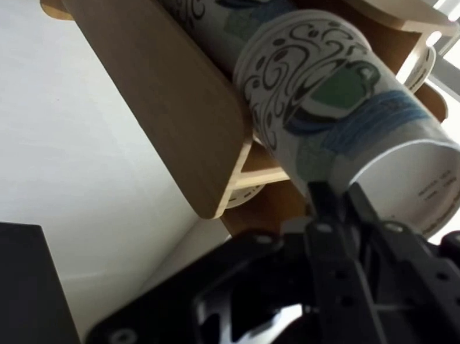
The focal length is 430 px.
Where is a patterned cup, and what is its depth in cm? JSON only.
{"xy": [348, 131], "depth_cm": 17.2}
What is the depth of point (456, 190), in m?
0.192
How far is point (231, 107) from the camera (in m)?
0.236
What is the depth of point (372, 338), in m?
0.076
